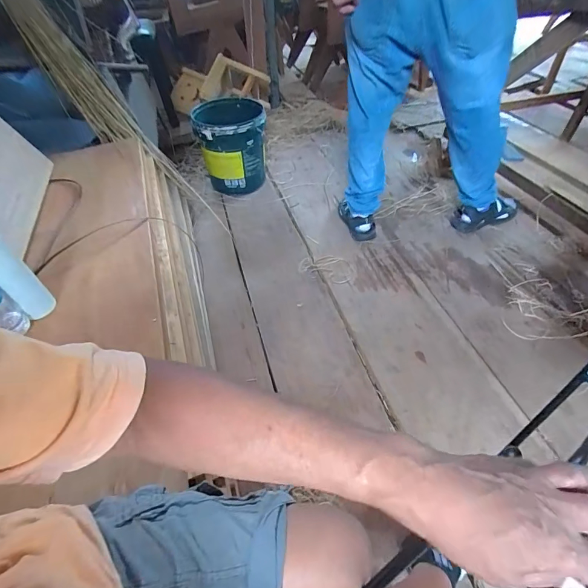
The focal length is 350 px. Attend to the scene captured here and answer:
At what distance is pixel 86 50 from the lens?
1263 mm

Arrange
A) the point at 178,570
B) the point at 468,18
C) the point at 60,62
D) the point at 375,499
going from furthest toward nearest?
the point at 60,62 → the point at 468,18 → the point at 178,570 → the point at 375,499

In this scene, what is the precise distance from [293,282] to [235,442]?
3.259 ft

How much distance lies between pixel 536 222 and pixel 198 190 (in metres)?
1.381

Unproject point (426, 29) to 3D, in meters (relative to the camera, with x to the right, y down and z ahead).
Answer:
(0.345, -0.688, 0.919)

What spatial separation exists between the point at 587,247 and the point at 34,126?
1.905 m

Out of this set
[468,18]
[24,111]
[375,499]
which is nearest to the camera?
[375,499]

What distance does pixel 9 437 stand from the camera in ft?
0.658

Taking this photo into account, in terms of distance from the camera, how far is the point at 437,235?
135.3 cm

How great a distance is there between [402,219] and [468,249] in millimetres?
280

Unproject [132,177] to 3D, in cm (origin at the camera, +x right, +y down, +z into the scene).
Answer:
(-51.5, -37.2, 112.8)

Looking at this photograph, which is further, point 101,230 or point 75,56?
point 75,56

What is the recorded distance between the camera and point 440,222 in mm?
1395

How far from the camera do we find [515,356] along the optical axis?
1.037 meters

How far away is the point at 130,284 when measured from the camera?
0.802m

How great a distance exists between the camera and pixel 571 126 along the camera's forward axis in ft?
5.695

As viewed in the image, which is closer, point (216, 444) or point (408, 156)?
point (216, 444)

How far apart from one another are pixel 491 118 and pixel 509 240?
45.1cm

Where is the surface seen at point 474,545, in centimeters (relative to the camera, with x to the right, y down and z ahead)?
(10.8, 15.1, 21.2)

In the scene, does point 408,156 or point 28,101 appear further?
point 408,156

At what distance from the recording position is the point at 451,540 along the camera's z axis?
0.215 meters

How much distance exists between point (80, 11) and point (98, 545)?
1607 mm

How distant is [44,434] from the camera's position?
21.1cm
